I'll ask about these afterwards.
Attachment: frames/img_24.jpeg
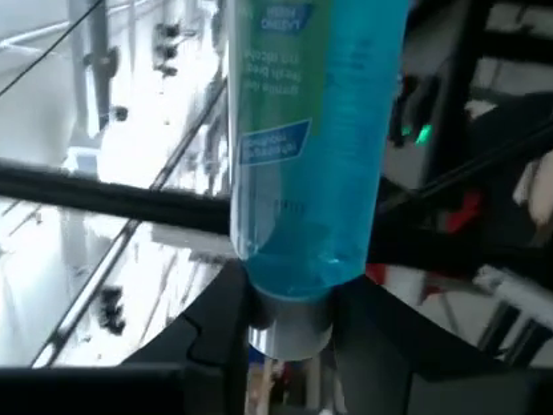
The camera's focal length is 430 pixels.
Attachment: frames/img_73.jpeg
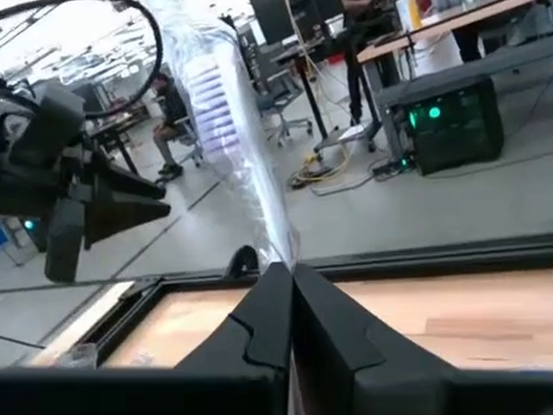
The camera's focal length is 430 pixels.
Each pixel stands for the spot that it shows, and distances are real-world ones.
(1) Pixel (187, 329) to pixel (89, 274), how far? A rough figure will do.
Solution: The distance separating pixel (187, 329) and pixel (89, 274) is roughly 3341 millimetres.
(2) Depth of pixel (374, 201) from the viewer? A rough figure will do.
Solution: Pixel (374, 201) sits 2917 millimetres from the camera.
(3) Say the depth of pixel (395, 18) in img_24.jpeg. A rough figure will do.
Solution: The z-distance from the camera to pixel (395, 18) in img_24.jpeg is 73 millimetres.
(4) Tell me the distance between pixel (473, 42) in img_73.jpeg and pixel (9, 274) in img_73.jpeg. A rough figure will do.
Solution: A straight line from pixel (473, 42) in img_73.jpeg to pixel (9, 274) in img_73.jpeg would be 4831 millimetres long.
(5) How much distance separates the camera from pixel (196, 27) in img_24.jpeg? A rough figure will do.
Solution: The camera depth at pixel (196, 27) in img_24.jpeg is 4976 millimetres.
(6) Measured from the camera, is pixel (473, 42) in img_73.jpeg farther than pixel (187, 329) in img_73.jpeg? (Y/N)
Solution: Y.
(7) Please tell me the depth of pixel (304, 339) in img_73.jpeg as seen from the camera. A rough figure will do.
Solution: Pixel (304, 339) in img_73.jpeg is at a depth of 87 millimetres.
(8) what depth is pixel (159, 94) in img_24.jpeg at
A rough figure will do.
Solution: The camera sees pixel (159, 94) in img_24.jpeg at a depth of 4745 millimetres.
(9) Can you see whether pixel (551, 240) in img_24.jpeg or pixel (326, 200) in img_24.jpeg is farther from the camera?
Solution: Of the pair pixel (551, 240) in img_24.jpeg and pixel (326, 200) in img_24.jpeg, the one farther out is pixel (551, 240) in img_24.jpeg.
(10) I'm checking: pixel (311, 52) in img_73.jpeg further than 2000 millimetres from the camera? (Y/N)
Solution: Y.
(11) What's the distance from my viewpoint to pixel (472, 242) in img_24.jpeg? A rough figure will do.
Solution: From the look of it, pixel (472, 242) in img_24.jpeg is 460 millimetres from the camera.
